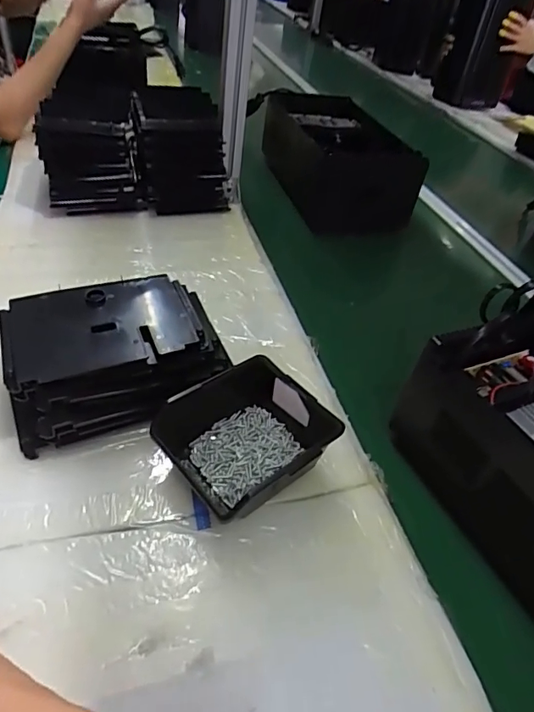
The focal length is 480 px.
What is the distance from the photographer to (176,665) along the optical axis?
0.332 m

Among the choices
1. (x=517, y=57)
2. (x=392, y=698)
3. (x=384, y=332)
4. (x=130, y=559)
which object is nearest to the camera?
(x=392, y=698)

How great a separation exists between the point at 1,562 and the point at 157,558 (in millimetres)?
119

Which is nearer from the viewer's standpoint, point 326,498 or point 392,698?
point 392,698

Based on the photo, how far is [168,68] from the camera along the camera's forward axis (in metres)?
1.509

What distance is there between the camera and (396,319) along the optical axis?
42.83 inches

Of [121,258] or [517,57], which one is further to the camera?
[517,57]

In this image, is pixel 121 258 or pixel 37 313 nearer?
pixel 37 313

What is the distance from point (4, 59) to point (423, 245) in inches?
89.37

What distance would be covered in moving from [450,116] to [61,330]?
1571 millimetres

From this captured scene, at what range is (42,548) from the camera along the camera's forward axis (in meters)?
0.381

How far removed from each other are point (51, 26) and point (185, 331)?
5.994ft

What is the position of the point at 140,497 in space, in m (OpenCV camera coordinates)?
(-0.112, 0.125, 0.421)

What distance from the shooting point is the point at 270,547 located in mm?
400

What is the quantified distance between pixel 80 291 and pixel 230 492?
0.262 metres

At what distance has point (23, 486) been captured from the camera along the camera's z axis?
0.418 meters

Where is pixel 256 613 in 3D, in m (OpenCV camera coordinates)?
(-0.008, 0.195, 0.363)

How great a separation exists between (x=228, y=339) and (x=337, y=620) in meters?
0.330

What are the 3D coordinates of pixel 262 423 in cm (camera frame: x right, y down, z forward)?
(-0.5, 6.7, 47.9)

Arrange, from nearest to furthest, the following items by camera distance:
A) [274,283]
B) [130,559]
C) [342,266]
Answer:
1. [130,559]
2. [274,283]
3. [342,266]

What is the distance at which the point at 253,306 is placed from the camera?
2.116ft

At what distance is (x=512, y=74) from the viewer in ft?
5.397

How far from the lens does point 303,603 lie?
36.9 cm
